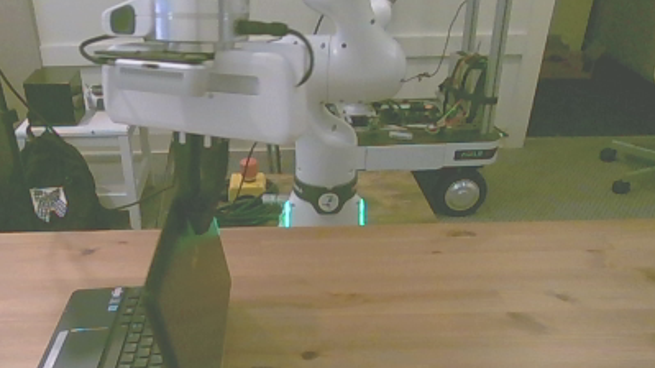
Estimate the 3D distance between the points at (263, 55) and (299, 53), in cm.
2.9
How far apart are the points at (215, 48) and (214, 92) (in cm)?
3.6
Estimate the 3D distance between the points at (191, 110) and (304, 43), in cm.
11.7
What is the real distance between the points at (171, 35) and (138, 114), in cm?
9.6
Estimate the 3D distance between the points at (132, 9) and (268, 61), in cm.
12.9
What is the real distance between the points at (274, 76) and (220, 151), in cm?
9.4
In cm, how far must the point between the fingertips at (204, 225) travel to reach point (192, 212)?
2.0
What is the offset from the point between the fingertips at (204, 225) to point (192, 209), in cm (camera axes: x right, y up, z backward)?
-1.0, 1.5, 1.4
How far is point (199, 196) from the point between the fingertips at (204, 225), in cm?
3.5
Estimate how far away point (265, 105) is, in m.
0.531
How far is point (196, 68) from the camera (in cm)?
55.4
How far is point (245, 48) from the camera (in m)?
0.524
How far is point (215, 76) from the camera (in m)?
0.547
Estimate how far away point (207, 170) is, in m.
0.591
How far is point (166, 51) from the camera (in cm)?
56.1
